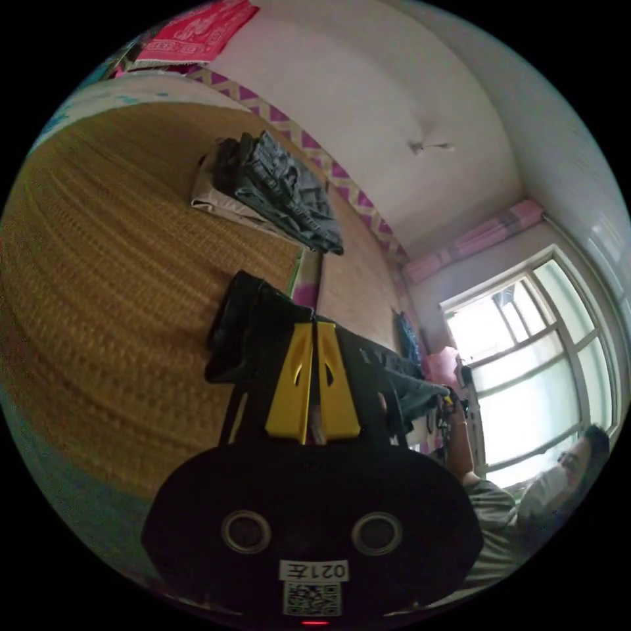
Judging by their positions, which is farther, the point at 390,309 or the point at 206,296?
the point at 390,309

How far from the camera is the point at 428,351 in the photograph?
213.5 cm

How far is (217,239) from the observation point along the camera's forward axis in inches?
14.96

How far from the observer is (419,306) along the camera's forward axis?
2496 mm

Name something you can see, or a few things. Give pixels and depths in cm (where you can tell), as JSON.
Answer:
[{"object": "window", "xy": [526, 368]}, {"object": "person", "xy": [526, 499]}, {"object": "black jeans", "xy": [229, 334], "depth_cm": 30.2}, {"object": "woven mat", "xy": [112, 277]}]

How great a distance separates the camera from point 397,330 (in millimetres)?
1310

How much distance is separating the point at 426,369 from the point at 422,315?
1.037 m

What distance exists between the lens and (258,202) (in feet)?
1.390

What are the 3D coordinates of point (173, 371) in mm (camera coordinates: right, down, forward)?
(-229, 77, 235)

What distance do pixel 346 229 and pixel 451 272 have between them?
1961 millimetres

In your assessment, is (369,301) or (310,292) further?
(369,301)

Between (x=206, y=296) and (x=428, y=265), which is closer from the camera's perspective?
(x=206, y=296)

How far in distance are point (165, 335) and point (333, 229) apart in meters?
0.617

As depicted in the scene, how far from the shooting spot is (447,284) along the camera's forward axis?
7.467ft

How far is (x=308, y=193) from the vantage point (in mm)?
587

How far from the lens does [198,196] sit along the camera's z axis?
31.4cm

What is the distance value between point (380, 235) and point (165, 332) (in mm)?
2824

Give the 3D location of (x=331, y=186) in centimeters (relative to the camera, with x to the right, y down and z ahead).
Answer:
(13.5, -148.7, 173.8)
